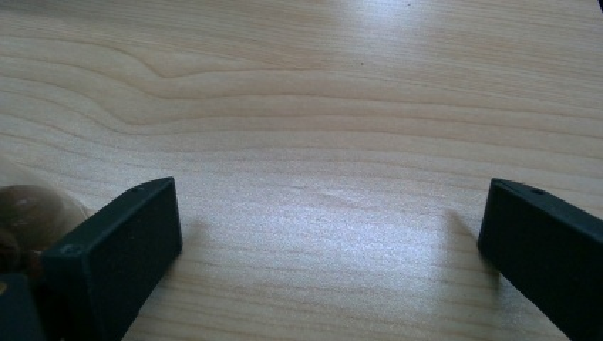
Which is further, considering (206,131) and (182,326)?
(206,131)

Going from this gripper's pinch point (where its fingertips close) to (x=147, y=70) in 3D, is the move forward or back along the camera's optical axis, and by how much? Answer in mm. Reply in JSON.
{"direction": "forward", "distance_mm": 18}

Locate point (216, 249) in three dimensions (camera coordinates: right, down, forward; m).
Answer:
(-0.026, 0.025, 0.097)

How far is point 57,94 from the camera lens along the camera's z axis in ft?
0.408

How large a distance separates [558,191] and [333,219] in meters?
0.079

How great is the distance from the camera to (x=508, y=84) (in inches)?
4.99

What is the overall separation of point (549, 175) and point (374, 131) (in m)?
0.063

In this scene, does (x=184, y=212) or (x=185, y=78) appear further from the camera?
(x=185, y=78)

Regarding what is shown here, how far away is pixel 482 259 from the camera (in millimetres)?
96

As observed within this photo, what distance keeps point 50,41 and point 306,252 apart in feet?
0.484

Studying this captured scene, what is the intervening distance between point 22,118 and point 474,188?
0.170 meters

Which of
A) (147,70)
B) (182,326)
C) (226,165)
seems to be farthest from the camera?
(147,70)

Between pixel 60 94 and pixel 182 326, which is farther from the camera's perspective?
pixel 60 94

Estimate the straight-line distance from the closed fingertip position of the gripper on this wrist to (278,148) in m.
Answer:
0.022

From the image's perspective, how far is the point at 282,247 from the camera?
97 mm

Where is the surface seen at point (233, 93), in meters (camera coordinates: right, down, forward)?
(-0.027, -0.031, 0.125)

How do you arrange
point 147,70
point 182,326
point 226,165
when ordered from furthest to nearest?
point 147,70 > point 226,165 > point 182,326

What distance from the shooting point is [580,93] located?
0.125 meters

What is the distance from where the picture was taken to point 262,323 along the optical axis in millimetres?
87

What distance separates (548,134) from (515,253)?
6.8cm

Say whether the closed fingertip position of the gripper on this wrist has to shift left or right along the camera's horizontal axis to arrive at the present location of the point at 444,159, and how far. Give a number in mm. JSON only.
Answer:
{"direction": "right", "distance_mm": 43}

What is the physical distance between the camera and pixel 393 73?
0.129 m

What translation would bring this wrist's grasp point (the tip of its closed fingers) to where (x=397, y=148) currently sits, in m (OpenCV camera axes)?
(0.027, -0.014, 0.001)

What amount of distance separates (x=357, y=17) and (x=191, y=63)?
0.260 feet

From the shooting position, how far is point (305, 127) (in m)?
0.117

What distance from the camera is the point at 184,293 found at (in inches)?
3.59

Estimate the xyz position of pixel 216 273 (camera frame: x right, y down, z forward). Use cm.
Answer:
(-2.5, 3.1, 9.3)
